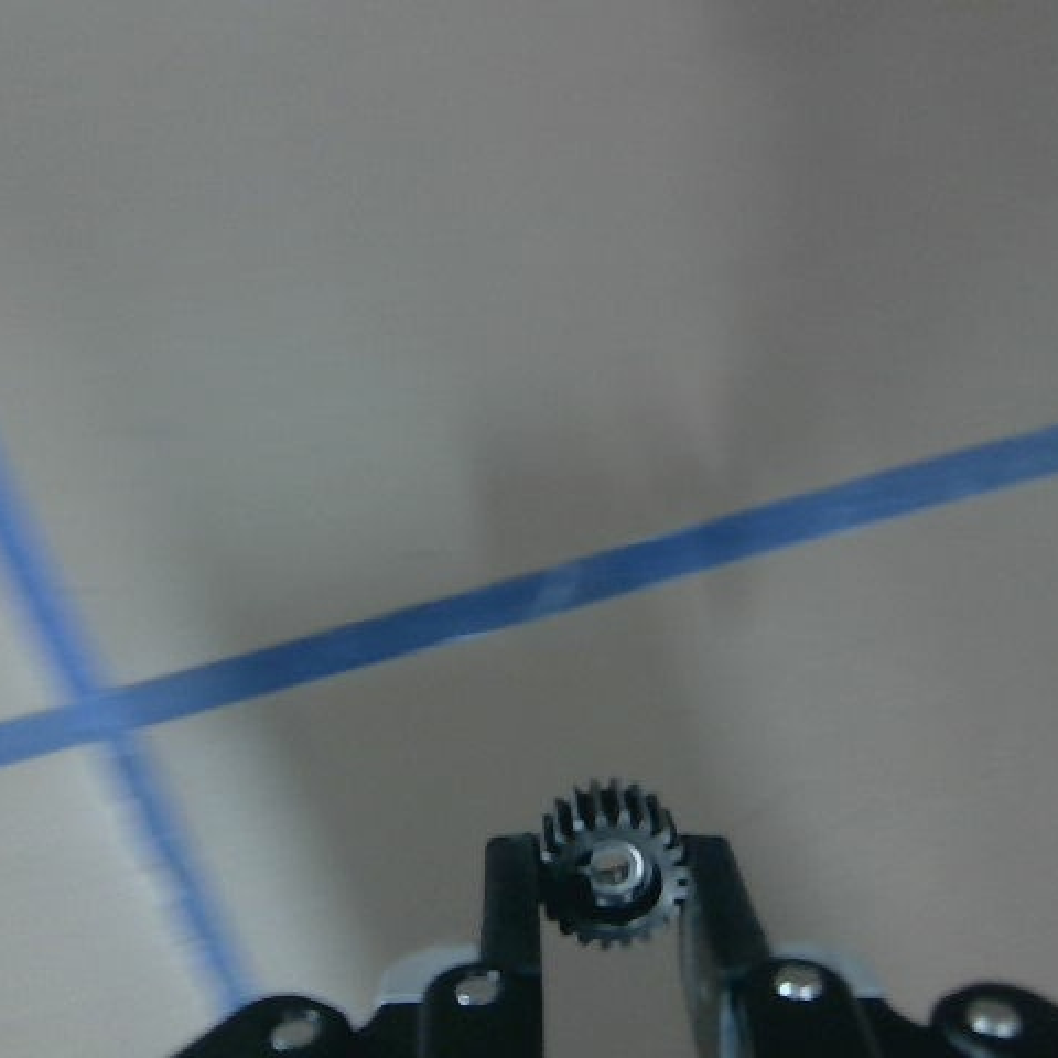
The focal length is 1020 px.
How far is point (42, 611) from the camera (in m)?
0.200
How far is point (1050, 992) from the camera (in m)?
0.222
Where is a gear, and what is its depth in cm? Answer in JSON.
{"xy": [613, 849], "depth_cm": 14.5}
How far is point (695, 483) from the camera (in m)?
0.195
